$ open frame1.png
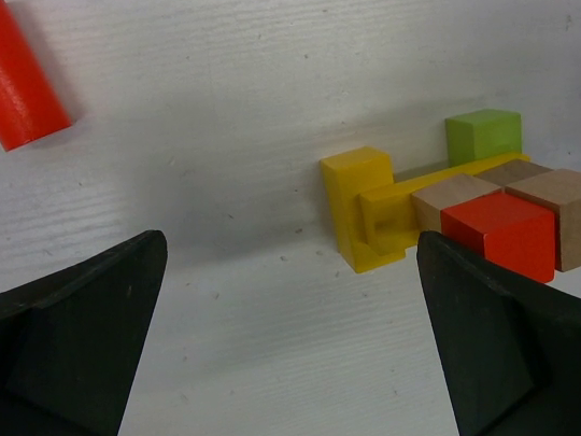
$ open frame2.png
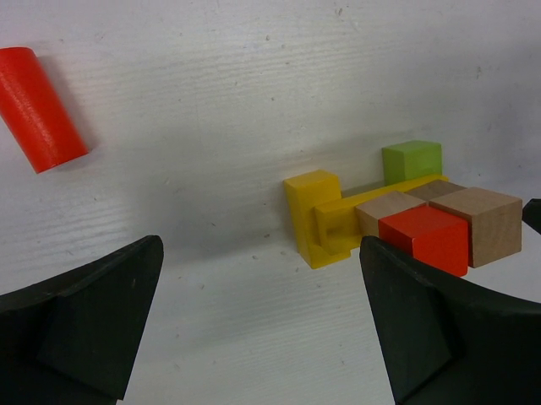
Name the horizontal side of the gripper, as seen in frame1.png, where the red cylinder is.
left
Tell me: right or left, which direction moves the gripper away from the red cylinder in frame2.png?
right
